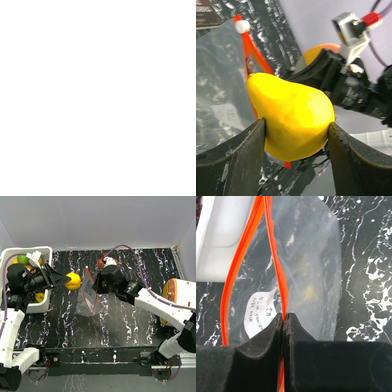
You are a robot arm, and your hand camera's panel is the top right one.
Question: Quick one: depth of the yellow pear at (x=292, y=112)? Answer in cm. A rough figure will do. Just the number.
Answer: 13

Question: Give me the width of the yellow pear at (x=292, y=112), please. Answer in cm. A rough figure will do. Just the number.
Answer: 5

